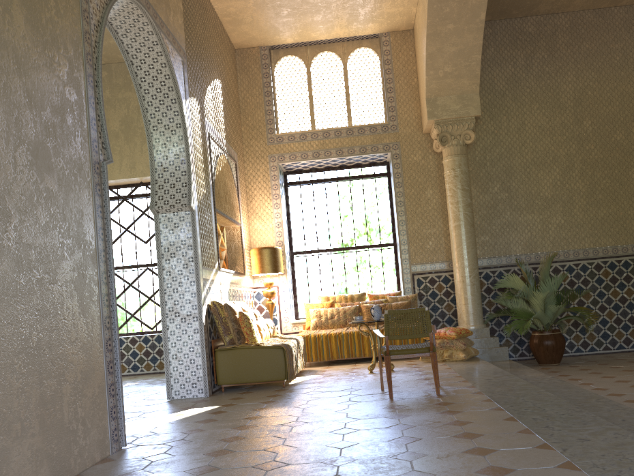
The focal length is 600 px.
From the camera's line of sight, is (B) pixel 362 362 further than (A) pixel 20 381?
Yes

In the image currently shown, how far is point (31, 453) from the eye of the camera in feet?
15.4

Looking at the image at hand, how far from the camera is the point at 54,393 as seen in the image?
5166mm

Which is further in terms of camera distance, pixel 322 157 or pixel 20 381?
pixel 322 157

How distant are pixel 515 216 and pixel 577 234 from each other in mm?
1525

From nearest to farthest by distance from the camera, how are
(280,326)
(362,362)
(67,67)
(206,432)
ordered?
(67,67), (206,432), (362,362), (280,326)

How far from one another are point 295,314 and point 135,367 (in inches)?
167

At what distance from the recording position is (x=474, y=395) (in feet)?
25.4

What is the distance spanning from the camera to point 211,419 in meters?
7.66

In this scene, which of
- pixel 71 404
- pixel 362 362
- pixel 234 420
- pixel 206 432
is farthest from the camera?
pixel 362 362

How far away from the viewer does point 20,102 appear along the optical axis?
5201 millimetres

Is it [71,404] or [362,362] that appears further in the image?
[362,362]

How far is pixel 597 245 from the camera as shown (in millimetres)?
14417

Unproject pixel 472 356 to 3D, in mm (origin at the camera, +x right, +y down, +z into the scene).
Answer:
(3245, 2461, 12387)

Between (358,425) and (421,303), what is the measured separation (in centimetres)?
839

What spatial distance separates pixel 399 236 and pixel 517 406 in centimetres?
822

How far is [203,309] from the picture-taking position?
33.3ft

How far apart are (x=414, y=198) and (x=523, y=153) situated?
9.35 ft

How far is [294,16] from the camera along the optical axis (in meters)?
14.2

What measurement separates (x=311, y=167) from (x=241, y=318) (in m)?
6.55

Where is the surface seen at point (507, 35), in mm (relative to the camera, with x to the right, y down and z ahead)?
(4682, -4947, 15132)

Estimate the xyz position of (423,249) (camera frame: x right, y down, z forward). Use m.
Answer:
(2.59, 0.30, 14.73)

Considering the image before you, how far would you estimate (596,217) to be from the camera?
14.5 meters
